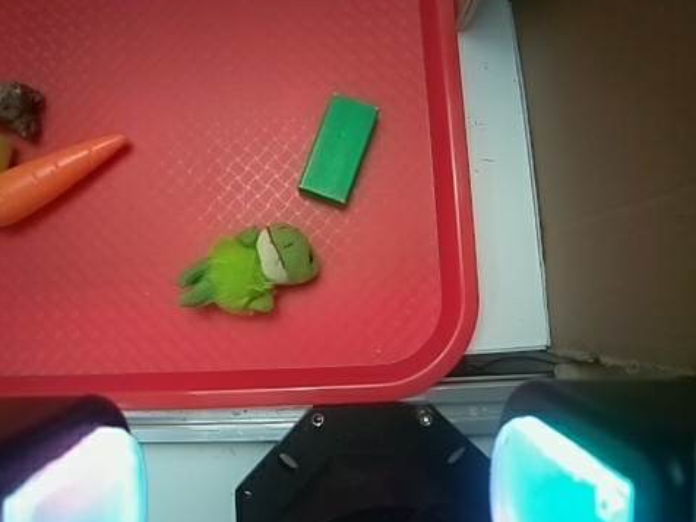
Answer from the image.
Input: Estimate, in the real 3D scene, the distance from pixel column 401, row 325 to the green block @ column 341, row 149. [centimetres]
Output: 11.0 centimeters
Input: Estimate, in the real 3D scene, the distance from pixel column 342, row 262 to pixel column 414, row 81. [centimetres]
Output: 12.3 centimeters
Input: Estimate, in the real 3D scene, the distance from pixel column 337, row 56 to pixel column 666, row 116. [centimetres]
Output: 18.6 centimeters
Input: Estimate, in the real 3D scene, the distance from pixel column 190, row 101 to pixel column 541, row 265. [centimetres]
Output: 24.0 centimeters
